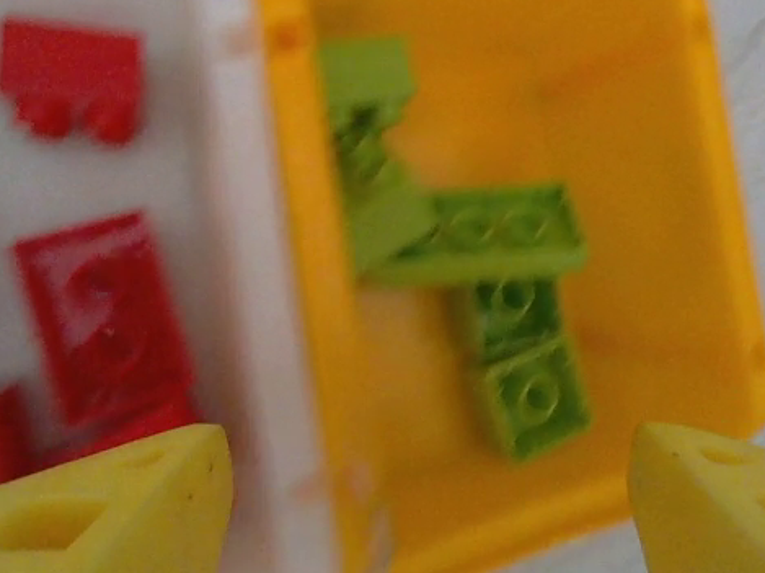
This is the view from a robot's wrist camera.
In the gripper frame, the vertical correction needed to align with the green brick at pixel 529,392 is 6.9 cm down.
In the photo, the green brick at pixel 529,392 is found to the right of the gripper.
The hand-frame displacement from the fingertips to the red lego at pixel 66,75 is 8.7 cm left, 3.6 cm up and 8.4 cm forward.
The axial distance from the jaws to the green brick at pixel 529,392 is 9.2 cm.
